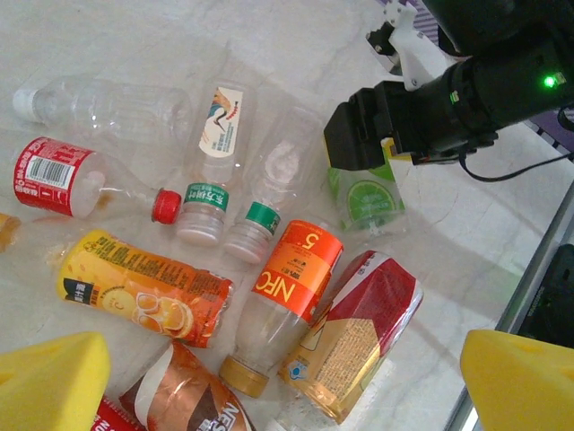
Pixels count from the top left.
Given the surface at (458, 413) and the yellow-and-orange juice-labelled bottle seen at (143, 289), return the one closer to the camera.
Answer: The yellow-and-orange juice-labelled bottle seen at (143, 289).
Range to the surface at (485, 155) in m? No need to be exact.
Answer: Approximately 0.47 m.
What is the depth value of the amber cap seen at (244, 377) in m? No need to be exact.
Answer: Approximately 0.28 m.
What is the range offset of the surface at (285, 219) behind the red-and-tan-labelled bottle seen at (359, 332) in m? No need to be exact.
Answer: Approximately 0.09 m.
